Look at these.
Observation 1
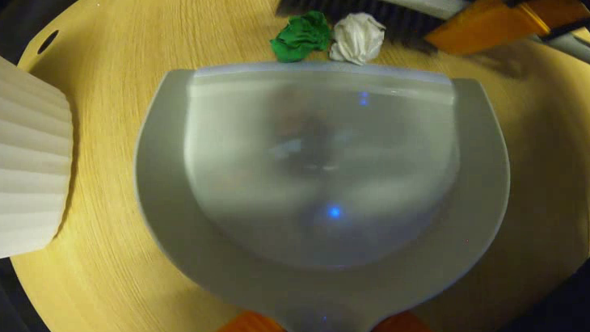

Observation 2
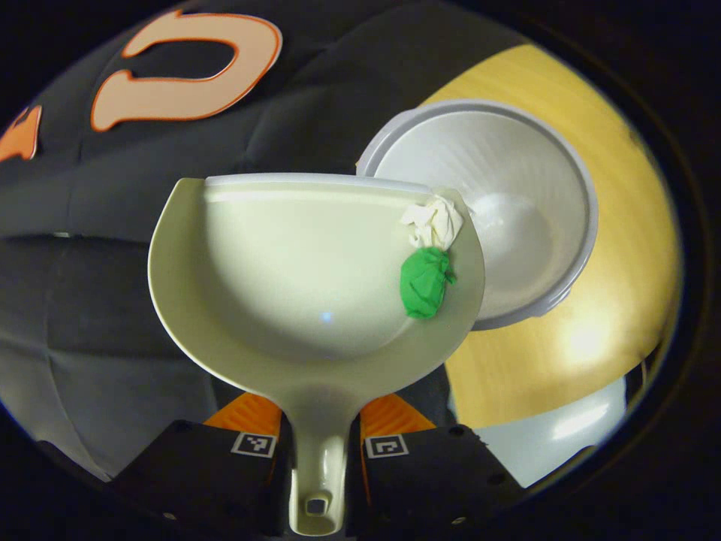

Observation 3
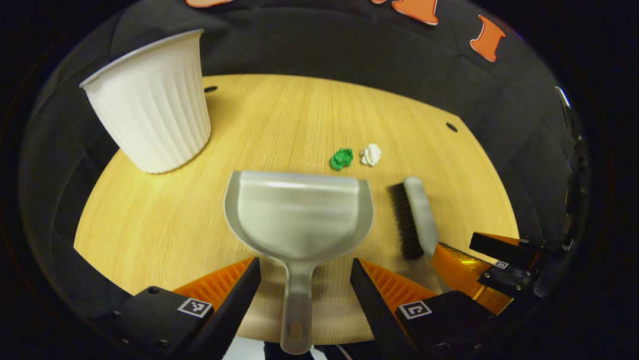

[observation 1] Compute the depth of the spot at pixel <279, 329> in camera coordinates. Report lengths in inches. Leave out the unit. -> 3.3
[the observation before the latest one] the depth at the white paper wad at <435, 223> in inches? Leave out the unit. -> 5.7
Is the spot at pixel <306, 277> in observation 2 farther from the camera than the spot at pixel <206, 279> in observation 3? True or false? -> true
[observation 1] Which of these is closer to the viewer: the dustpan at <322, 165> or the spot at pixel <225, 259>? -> spot at pixel <225, 259>
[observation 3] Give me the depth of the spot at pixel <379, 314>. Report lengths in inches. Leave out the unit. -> 3.0
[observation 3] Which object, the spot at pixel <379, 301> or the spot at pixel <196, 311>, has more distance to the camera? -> spot at pixel <379, 301>
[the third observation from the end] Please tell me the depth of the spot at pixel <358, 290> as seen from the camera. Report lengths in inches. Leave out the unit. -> 4.2
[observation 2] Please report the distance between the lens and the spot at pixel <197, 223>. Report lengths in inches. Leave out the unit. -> 5.0
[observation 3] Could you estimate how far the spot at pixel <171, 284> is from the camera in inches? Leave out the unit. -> 5.3
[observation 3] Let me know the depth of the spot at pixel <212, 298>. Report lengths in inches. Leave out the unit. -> 2.8
